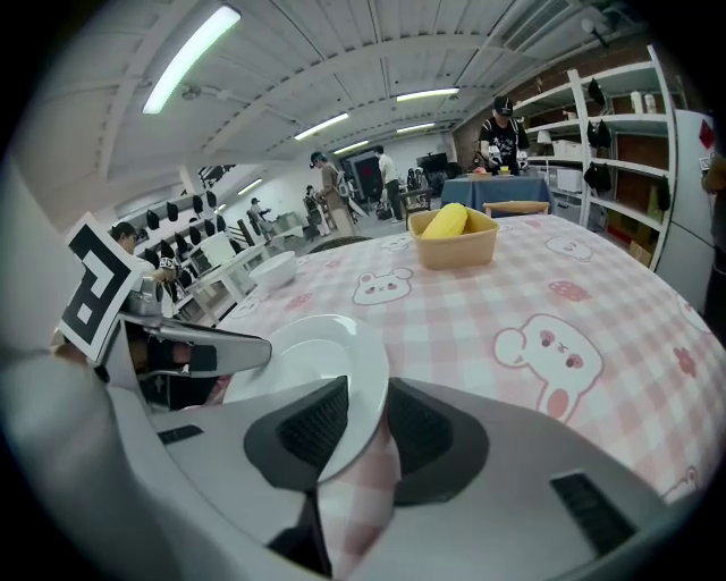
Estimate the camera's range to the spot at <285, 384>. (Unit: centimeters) Maybe 13.3cm.
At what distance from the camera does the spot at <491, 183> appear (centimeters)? It's 88.8cm away.
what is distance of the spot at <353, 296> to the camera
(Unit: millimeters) Somewhere near 219mm.
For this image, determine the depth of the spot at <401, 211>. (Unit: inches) Roughly 145.4in from the viewpoint.
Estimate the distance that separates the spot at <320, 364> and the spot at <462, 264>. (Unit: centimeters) 19.6cm
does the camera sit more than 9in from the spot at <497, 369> No.
